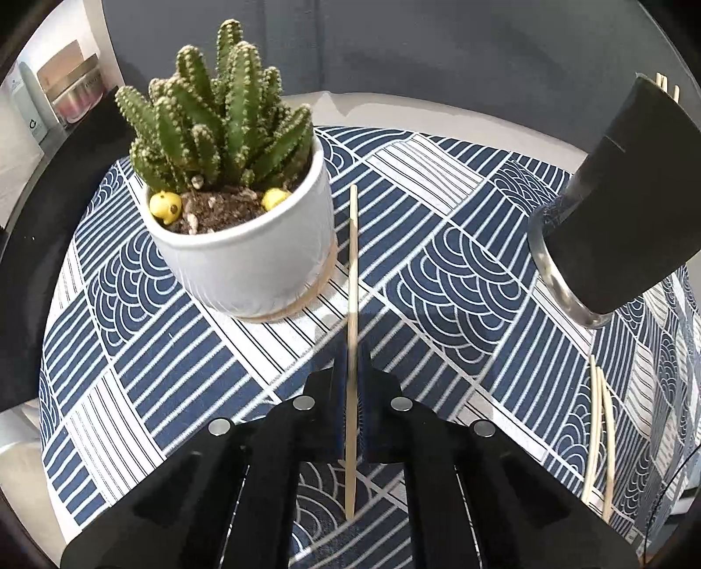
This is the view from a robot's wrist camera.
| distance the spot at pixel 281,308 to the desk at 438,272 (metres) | 0.090 |
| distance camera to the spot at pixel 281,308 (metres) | 0.120 |
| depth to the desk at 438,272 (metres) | 0.151 |
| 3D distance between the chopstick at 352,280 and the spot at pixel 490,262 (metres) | 0.091 |
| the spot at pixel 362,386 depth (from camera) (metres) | 0.092 |
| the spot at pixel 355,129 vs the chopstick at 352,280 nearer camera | chopstick at 352,280 |
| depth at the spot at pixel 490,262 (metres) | 0.157 |
